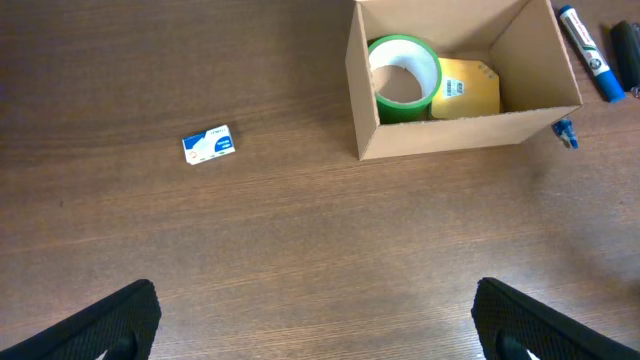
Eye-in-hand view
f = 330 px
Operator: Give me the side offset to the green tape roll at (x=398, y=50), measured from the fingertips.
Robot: Right: 89 mm.
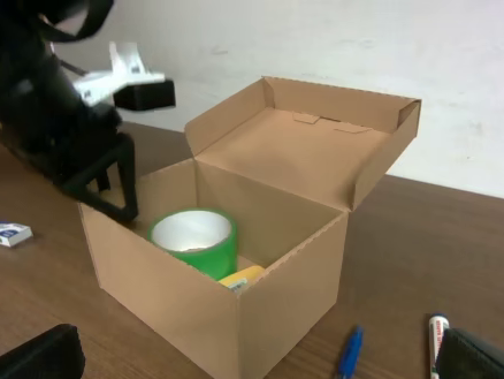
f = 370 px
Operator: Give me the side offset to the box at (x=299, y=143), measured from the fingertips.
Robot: Right: 38 mm.
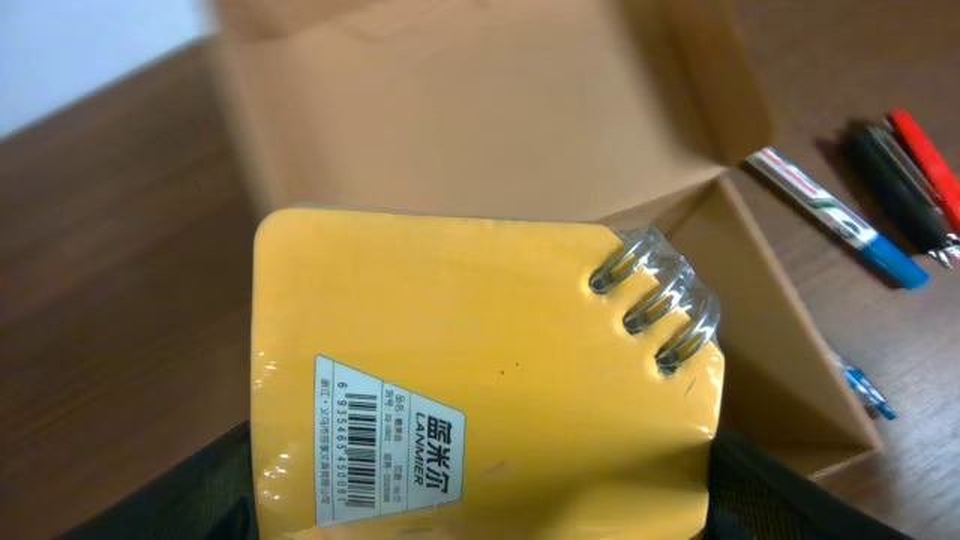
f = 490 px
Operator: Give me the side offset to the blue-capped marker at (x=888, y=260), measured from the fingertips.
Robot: Right: 255 mm.
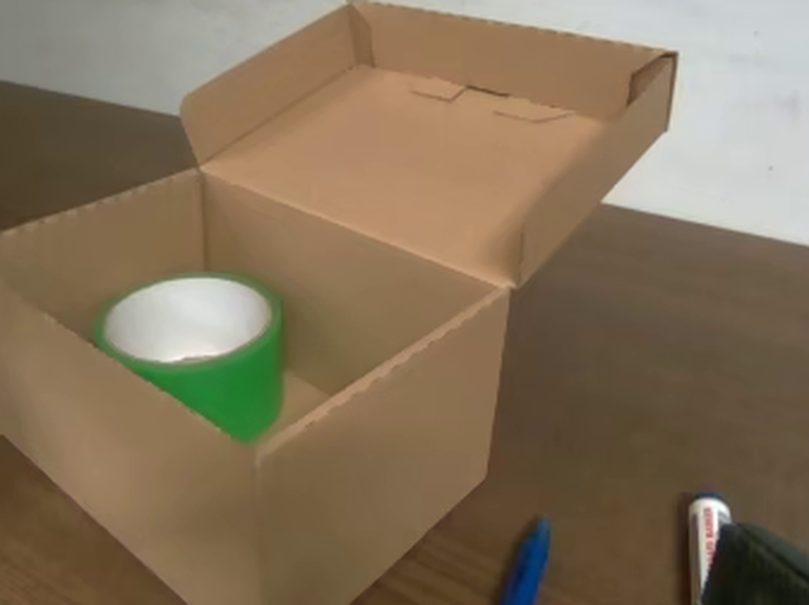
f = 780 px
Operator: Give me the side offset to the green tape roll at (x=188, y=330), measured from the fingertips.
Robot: Left: 76 mm.
